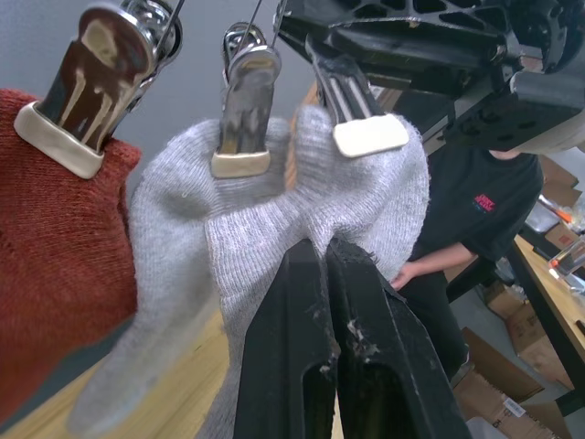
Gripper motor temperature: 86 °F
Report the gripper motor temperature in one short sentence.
The gripper motor temperature is 86 °F.

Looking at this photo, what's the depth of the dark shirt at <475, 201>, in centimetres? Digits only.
95

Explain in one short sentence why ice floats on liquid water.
Ice floats because it is less dense than liquid water.

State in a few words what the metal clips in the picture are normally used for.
Hanging or holding up fabric

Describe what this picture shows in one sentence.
A black gripper pinches a light grey piece of fabric hanging from metal clips beside a reddish one, with a person, a wooden table and cardboard boxes in the background.

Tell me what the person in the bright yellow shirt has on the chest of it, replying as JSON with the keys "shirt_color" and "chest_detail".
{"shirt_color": "black, not bright yellow", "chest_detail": "a small red mark"}

